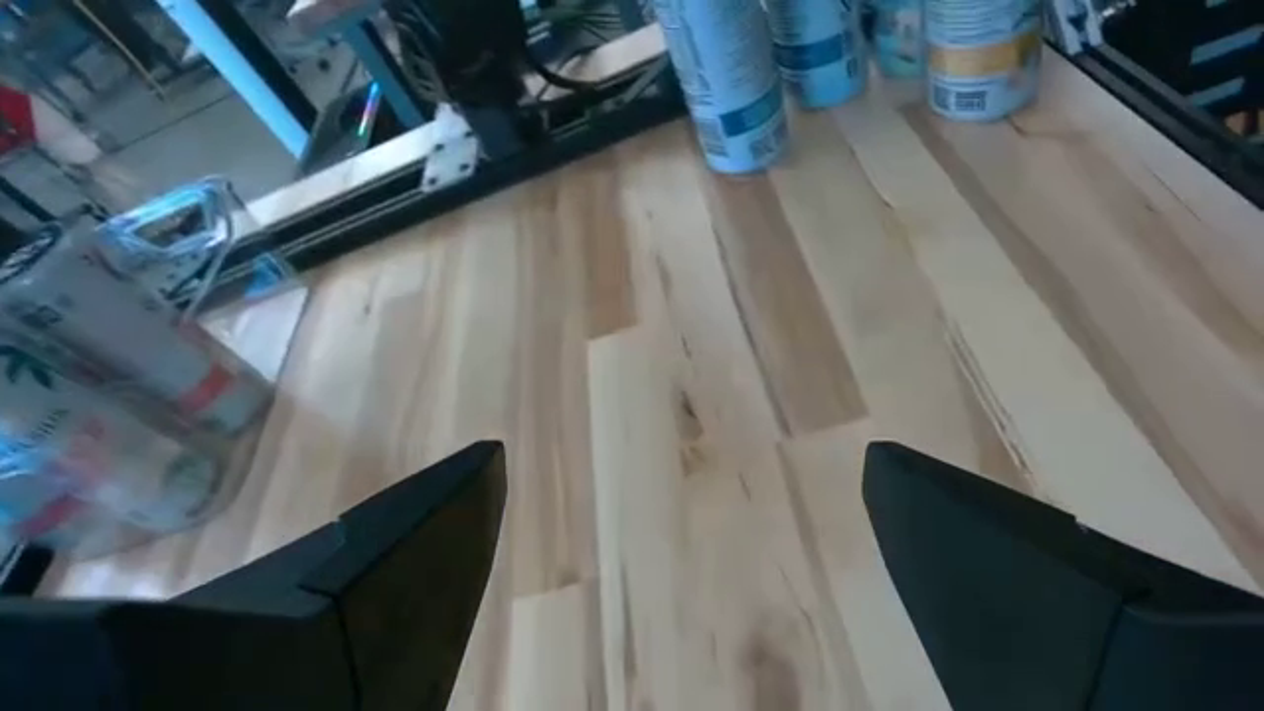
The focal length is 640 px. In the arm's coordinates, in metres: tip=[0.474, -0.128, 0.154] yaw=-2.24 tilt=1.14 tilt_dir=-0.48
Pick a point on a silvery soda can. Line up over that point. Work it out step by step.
Silvery soda can: pixel (68, 297)
Where the gripper would land: below the image
Gap right in the image ≈ -0.360 m
Gap up in the image ≈ 0.209 m
Image right, in the arm's axes = (cos(yaw), sin(yaw)) = (cos(-2.24), sin(-2.24)) = (-0.620, -0.784)
Image up, in the arm's axes = (-sin(yaw), cos(yaw)) = (0.784, -0.620)
Move = gap right × image right + gap up × image up = -0.360 × (-0.620, -0.784) + 0.209 × (0.784, -0.620) = (0.387, 0.153) m
Target = tip + move = (0.474, -0.128) + (0.387, 0.153) = (0.861, 0.025) m
Distance to move = √(0.387² + 0.153²) = 0.416 m
Lined up to begin with (within 0.02 m)? 0.416 ≥ 0.02, so no
